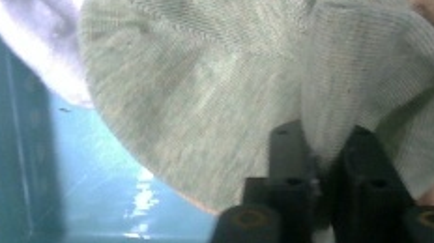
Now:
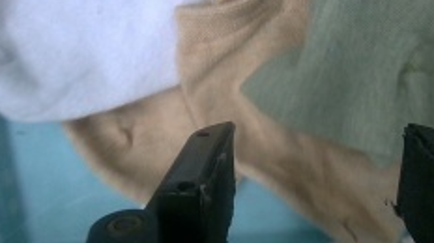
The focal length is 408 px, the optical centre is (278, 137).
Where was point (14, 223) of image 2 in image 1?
[48, 211]
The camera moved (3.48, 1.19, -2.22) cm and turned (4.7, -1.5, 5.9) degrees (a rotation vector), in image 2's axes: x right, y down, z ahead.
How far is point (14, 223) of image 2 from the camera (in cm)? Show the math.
Match in image 1: (48, 211)
Lens distortion: small
Corrected for the turn = (48, 211) rotated by (-4.7, 1.5, -5.9) degrees = (68, 268)
Shift in x = 68 − 14 = 54 px
Pixels from centre = 68 − 278 = -210 px
Depth = (focal length × move right − pixels from centre × move ahead) ÷ shift = (408 × 3.48 − (-210) × (-2.22)) ÷ 54 = (1419.84 − 466.2) ÷ 54 = 953.64 ÷ 54 = 17.7 cm
